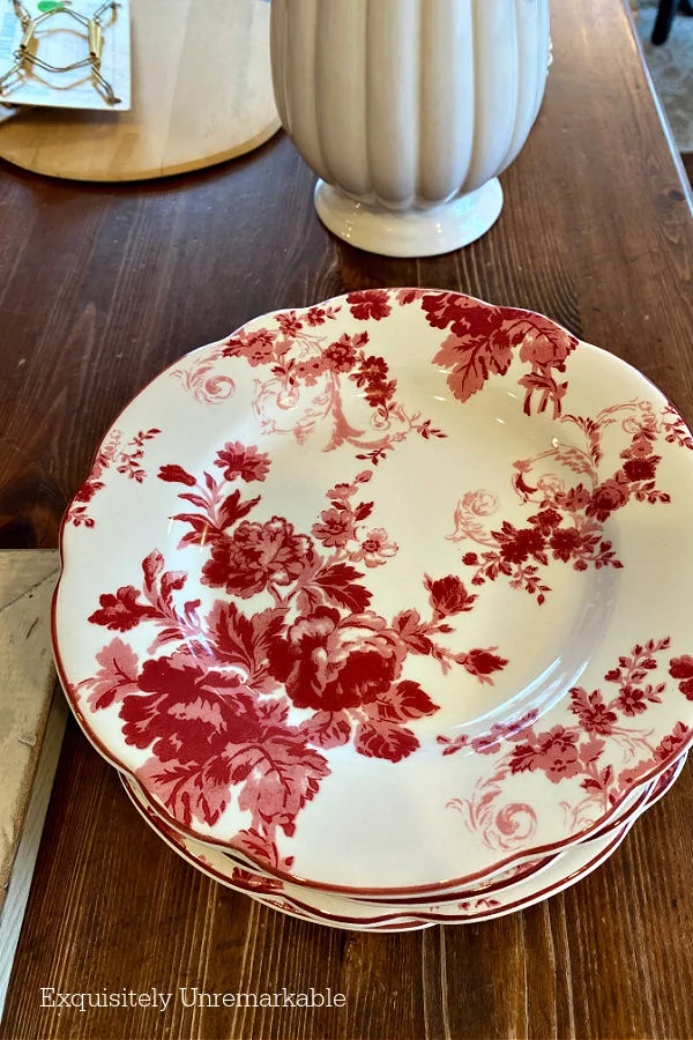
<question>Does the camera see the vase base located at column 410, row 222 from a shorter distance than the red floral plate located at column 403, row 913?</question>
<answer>No</answer>
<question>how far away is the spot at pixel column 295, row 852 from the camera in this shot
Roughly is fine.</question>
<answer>380 mm</answer>
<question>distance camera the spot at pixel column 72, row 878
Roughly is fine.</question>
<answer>426 mm</answer>
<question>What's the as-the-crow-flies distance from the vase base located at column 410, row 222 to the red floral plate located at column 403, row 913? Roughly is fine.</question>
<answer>398 mm</answer>
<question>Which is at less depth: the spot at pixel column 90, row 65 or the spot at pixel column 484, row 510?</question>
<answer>The spot at pixel column 484, row 510</answer>
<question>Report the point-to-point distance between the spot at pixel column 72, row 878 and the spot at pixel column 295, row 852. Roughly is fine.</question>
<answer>108 mm</answer>
